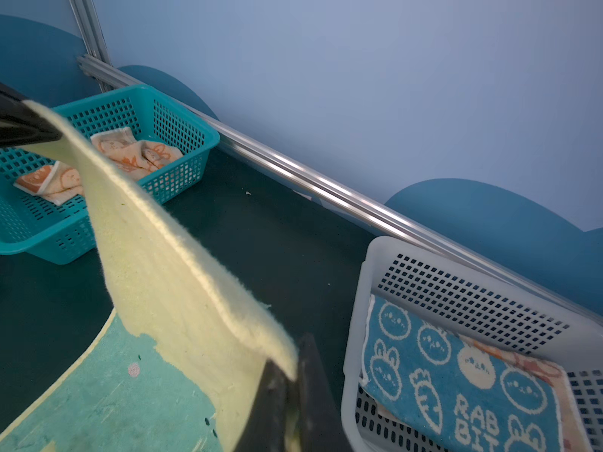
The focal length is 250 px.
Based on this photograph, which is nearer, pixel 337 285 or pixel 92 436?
pixel 92 436

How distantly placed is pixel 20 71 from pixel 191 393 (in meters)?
0.71

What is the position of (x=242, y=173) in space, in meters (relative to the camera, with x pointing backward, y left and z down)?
(-0.572, 0.137, -0.117)

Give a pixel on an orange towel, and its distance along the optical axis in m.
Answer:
(527, 362), 0.414 m

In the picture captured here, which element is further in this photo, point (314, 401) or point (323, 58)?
point (323, 58)

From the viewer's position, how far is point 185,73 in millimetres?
511

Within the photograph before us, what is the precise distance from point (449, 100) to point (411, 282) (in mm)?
258

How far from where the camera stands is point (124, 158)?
470mm

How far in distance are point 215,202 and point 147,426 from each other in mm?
340

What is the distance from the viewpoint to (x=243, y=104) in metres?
0.50

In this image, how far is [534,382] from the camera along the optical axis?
375 mm

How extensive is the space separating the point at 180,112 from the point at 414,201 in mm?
481

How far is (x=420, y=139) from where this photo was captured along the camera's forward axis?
16.10 inches

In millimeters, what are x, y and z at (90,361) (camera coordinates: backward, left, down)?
(-313, 272, 162)

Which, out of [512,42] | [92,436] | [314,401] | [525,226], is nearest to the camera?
[314,401]

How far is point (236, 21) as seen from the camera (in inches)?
15.92

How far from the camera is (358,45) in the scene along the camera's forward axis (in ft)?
1.18

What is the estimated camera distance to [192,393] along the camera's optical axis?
32.1 centimetres
